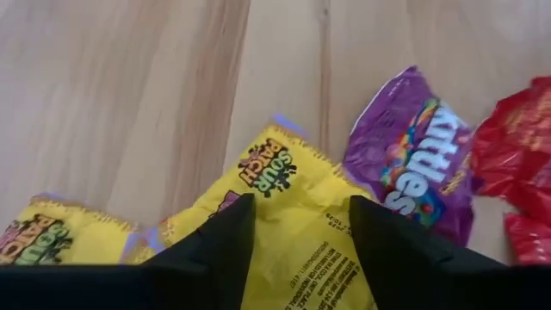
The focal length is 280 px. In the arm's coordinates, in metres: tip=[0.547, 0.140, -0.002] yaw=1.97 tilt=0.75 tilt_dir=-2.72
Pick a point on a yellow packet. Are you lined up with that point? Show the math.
Yellow packet: pixel (293, 214)
Spot straight below the gripper: (304, 203)
Offset right in the image ≈ -0.005 m
Offset up in the image ≈ -0.004 m
Image right, in the arm's axes = (cos(yaw), sin(yaw)) = (cos(1.97), sin(1.97)) = (-0.389, 0.921)
Image up, in the arm's axes = (-sin(yaw), cos(yaw)) = (-0.921, -0.389)
Move = offset right * image right + offset up * image up = -0.005 * (-0.389, 0.921) + (-0.004) * (-0.921, -0.389) = (0.006, -0.003) m
New position = tip + move = (0.547, 0.140) + (0.006, -0.003) = (0.553, 0.137) m
Length of the move = sqrt(0.006^2 + (-0.003)^2) = 0.007 m
Lined up (within 0.02 m)? 0.007 < 0.02, so yes
